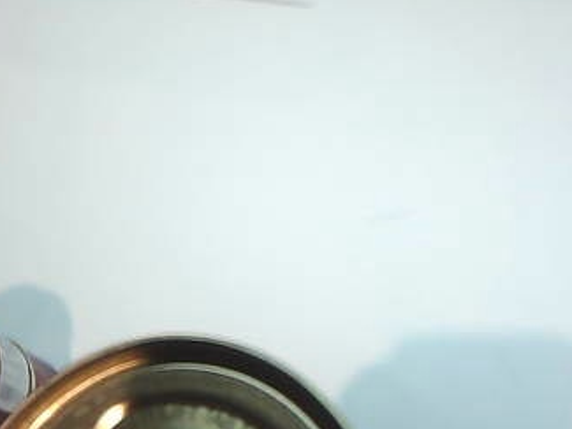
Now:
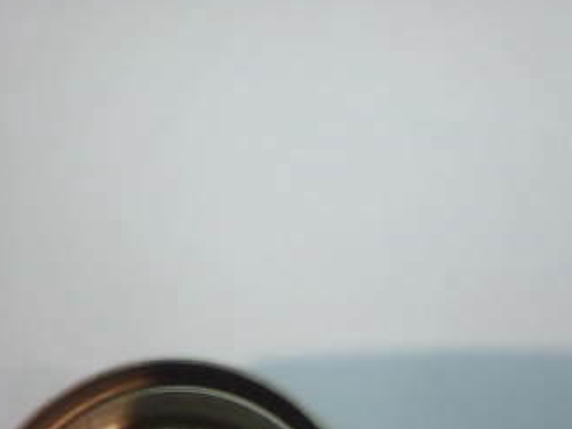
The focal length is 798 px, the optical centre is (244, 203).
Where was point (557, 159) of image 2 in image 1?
out of view
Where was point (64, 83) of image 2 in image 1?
out of view
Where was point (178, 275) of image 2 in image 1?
out of view
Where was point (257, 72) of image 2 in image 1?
out of view
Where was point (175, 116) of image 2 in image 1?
out of view
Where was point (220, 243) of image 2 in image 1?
out of view
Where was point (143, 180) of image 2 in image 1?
out of view
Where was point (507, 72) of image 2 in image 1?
out of view
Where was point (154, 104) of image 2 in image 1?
out of view
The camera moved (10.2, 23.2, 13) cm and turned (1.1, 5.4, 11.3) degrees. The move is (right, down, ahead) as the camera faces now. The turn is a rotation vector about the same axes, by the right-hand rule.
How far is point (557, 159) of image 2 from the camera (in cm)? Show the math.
Match in image 1: out of view, so can't triangulate
Depth by eye ≈ 14.4 cm
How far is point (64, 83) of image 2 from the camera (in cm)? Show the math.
Match in image 1: out of view, so can't triangulate
Depth by eye ≈ 17.4 cm
